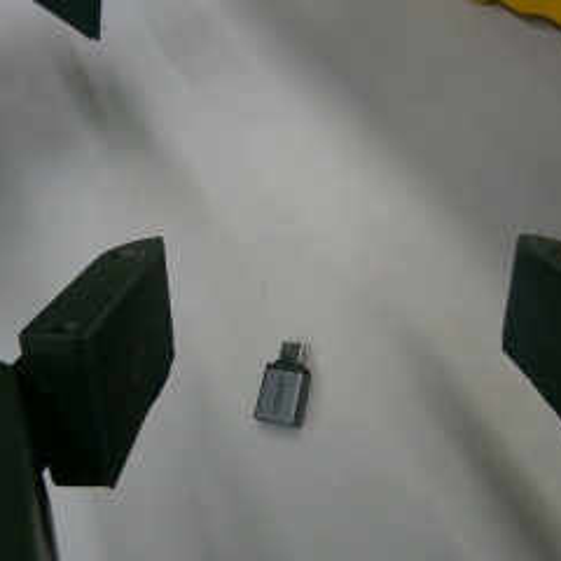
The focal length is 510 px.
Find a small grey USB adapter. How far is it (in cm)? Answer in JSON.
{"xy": [281, 403], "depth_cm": 15.7}
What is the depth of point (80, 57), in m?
0.28
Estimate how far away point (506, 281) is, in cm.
16.0
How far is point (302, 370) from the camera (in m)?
0.16
